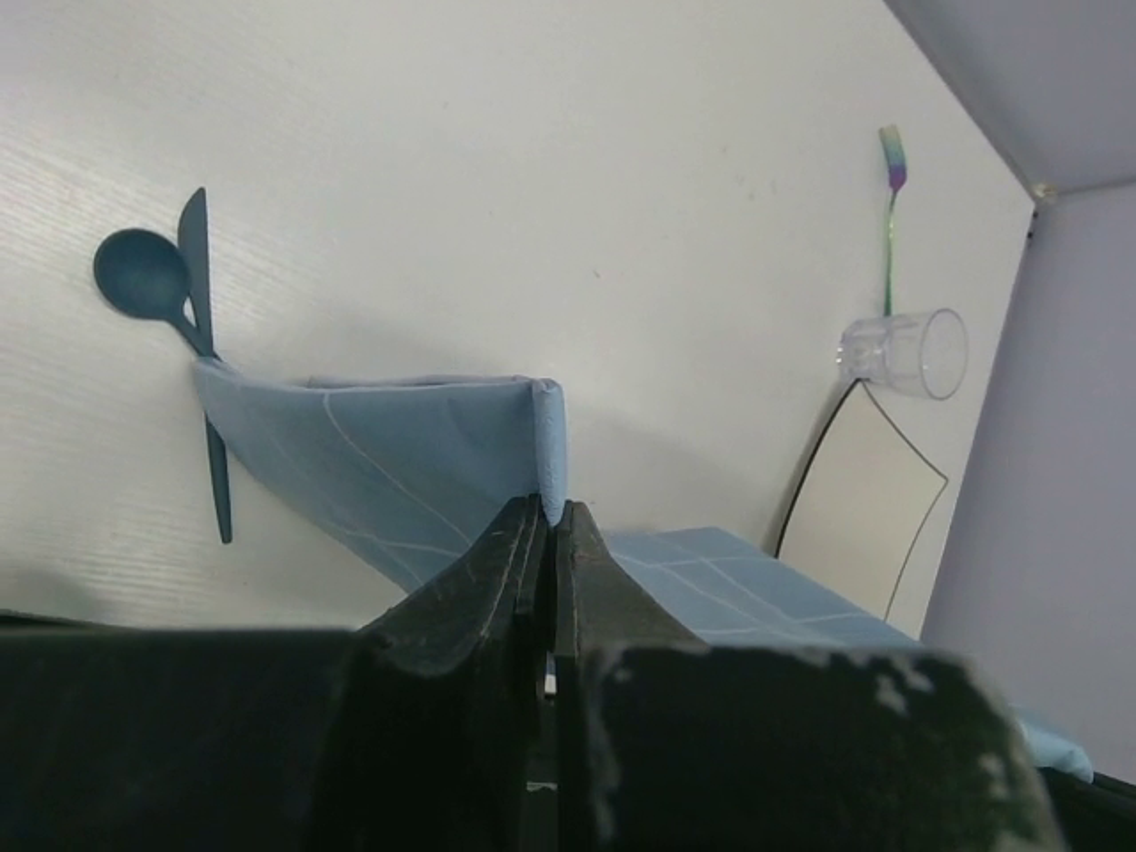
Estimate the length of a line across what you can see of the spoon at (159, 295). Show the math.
Physical size: about 3.6 cm
Edges: (147, 318), (182, 256)
Size in pixels = sqrt((182 - 147)^2 + (318 - 256)^2) = 71 px
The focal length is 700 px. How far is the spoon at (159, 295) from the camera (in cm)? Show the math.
Depth = focal length * physical size / size in pixels = 700 * 3.6 / 71 = 35.5 cm
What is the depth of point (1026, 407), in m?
0.87
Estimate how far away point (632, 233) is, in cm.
52.2
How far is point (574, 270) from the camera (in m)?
0.50
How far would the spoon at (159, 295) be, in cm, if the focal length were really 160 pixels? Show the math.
Depth = focal length * physical size / size in pixels = 160 * 3.6 / 71 = 8.1 cm
